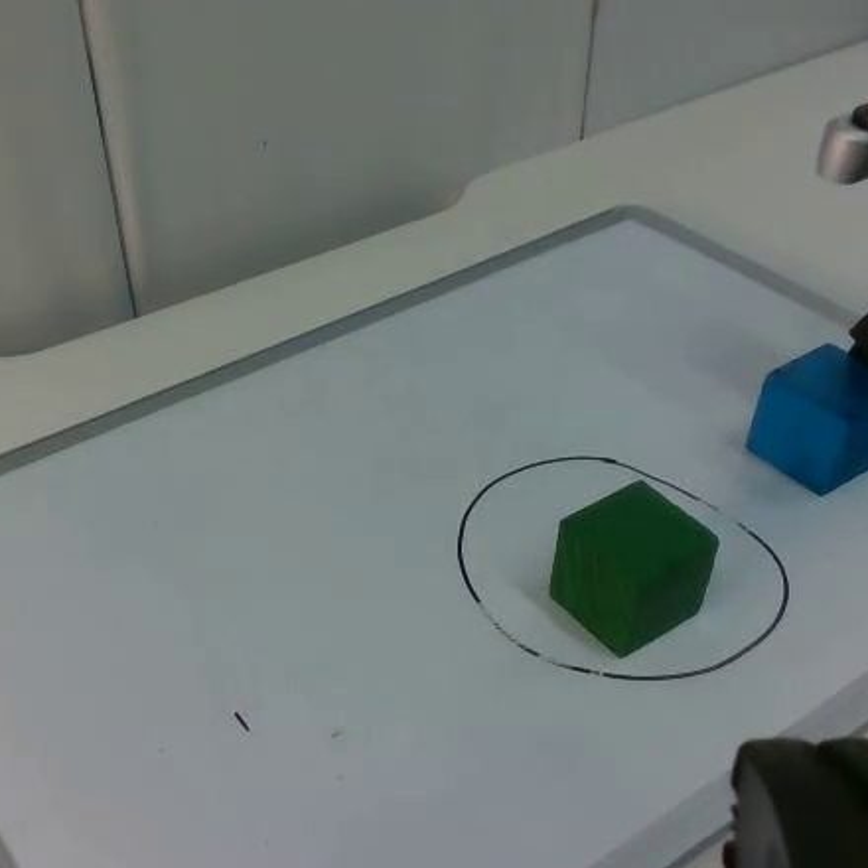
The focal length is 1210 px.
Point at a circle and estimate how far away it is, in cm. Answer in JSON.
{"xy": [504, 551], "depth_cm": 58.2}
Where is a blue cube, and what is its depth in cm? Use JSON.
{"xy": [829, 413], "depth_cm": 58.7}
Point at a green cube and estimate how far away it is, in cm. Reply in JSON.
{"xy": [632, 571], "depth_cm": 49.8}
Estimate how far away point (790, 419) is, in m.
0.607
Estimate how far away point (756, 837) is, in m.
0.110
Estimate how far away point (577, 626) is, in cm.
54.1
